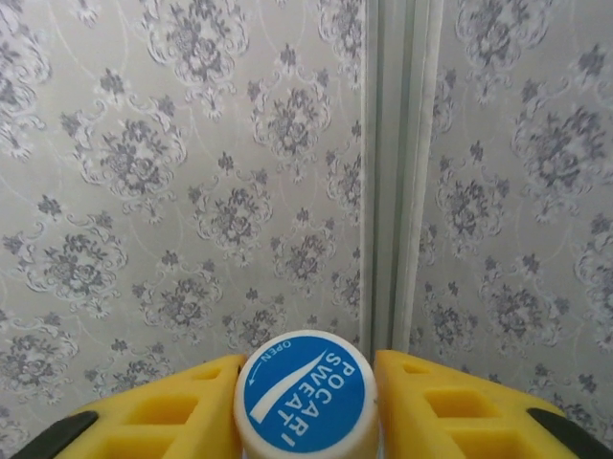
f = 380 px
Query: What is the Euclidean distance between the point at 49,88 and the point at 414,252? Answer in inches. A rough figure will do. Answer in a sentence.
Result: The estimated distance from the point at 414,252 to the point at 49,88 is 12 inches.
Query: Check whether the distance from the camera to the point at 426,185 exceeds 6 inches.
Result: yep
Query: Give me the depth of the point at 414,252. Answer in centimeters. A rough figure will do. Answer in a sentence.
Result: Seen from the camera, the point at 414,252 lies at a depth of 36 centimeters.
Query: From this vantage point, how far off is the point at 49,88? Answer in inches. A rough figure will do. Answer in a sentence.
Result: The estimated depth of the point at 49,88 from the camera is 8 inches.
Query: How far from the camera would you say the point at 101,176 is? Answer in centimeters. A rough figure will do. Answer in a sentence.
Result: Along the camera's viewing axis, the point at 101,176 is 24 centimeters out.
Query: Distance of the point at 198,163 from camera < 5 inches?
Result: nope
